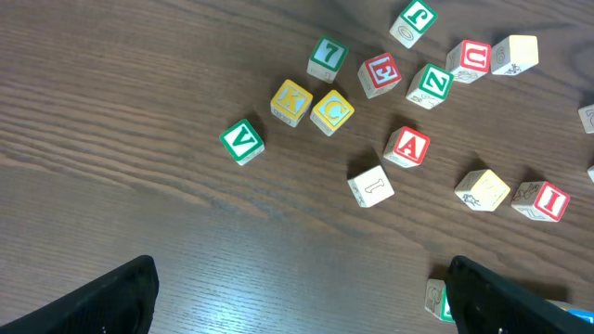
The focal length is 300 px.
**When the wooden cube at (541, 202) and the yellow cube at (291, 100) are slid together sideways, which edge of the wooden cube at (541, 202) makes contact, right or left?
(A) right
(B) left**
(B) left

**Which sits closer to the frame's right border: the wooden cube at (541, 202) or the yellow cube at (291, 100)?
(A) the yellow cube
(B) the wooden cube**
(B) the wooden cube

